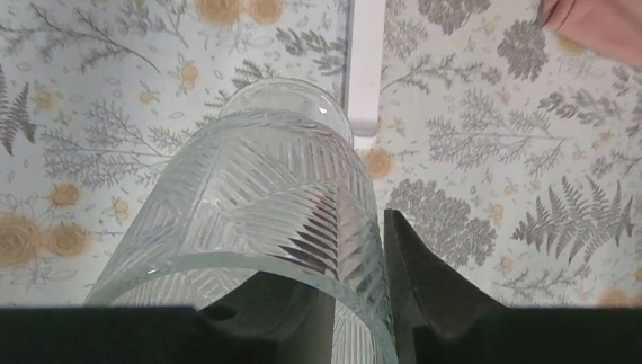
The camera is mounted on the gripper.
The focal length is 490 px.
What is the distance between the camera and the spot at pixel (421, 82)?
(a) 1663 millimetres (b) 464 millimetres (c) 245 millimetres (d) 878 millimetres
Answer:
b
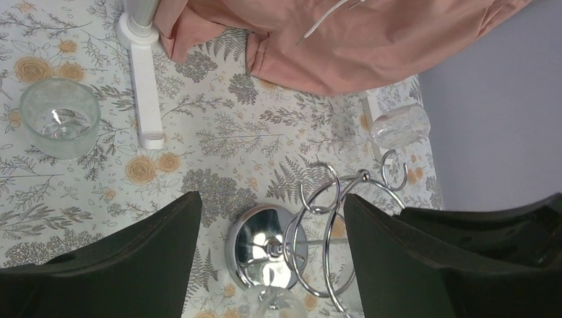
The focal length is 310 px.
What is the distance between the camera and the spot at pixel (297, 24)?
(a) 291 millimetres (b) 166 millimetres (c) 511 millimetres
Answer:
c
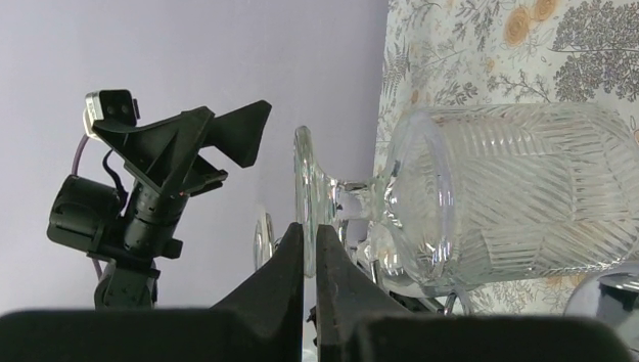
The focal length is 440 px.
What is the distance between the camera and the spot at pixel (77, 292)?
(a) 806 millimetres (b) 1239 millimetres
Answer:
a
